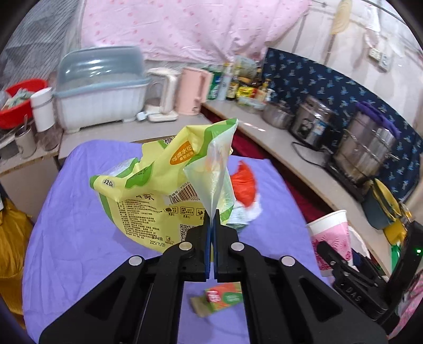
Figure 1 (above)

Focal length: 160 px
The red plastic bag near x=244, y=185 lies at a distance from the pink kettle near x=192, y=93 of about 0.58 metres.
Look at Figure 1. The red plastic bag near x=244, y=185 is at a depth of 0.35 metres.
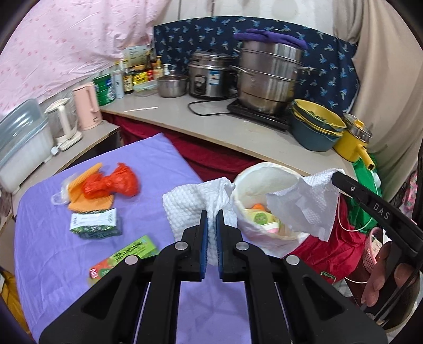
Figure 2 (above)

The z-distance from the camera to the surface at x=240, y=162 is 0.61 metres.
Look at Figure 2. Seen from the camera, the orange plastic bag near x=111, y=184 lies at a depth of 0.32 metres.
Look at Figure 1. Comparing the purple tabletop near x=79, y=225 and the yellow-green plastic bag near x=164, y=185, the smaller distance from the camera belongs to the yellow-green plastic bag.
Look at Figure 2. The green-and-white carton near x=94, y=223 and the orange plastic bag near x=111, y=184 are 0.10 metres apart.
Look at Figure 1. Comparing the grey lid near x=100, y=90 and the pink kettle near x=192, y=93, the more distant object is the pink kettle.
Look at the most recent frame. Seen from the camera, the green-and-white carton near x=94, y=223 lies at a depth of 0.26 metres.
